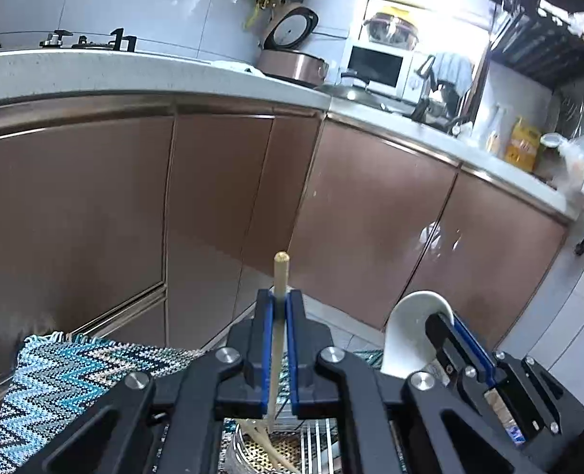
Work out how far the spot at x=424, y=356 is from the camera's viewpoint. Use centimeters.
16.4 cm

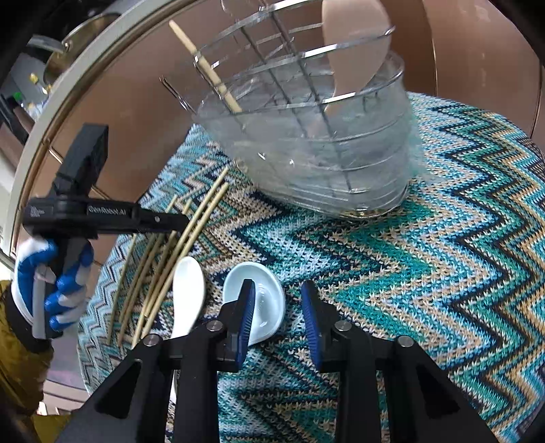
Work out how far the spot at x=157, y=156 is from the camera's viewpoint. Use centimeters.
40.8 cm

